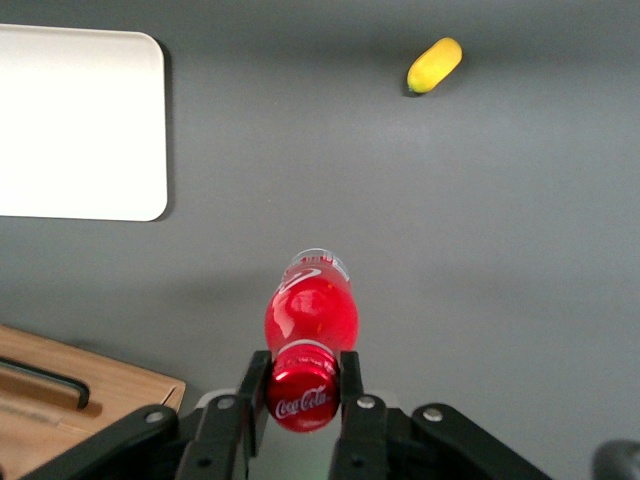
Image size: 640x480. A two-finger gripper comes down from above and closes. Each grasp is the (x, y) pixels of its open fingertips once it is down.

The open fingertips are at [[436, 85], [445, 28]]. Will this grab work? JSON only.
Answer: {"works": false, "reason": "slips"}

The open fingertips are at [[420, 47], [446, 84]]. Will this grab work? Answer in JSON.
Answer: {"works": true}

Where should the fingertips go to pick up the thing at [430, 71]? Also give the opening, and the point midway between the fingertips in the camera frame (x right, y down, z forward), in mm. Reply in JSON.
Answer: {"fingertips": [[416, 50], [445, 85]], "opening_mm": 64, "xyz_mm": [152, -245, 545]}

